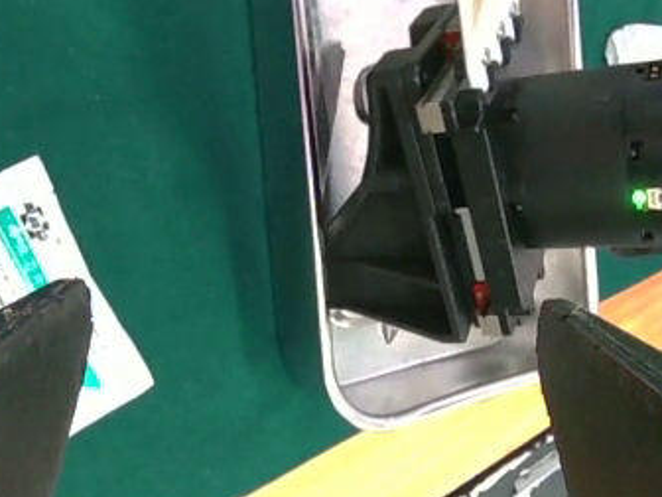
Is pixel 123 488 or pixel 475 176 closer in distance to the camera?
pixel 475 176

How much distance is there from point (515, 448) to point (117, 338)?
0.757 ft

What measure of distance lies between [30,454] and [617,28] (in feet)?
1.38

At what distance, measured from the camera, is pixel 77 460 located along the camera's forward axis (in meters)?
0.27

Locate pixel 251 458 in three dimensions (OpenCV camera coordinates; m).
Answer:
(-0.032, 0.084, 0.311)

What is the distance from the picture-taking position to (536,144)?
22.9 cm

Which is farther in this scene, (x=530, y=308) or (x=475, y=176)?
(x=530, y=308)

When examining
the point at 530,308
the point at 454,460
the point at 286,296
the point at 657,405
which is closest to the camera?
the point at 657,405

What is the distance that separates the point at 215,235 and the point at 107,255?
4.4cm

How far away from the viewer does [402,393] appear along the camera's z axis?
1.098ft

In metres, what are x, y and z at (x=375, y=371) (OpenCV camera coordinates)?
(0.020, 0.055, 0.347)

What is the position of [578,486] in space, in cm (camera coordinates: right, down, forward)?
(4.0, 3.8, 12.6)

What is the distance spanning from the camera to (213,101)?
29.9 cm

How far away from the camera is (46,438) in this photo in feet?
0.42

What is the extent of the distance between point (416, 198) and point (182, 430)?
12.8cm

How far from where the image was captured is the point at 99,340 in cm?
27.3

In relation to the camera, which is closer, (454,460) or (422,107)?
(422,107)

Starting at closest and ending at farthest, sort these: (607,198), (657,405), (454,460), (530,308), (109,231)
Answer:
(657,405), (607,198), (530,308), (109,231), (454,460)

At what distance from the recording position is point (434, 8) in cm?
25.8

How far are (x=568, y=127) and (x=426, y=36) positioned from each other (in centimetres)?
5.1

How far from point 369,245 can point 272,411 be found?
0.283 ft

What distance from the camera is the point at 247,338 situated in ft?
1.02

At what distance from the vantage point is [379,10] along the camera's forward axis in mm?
346
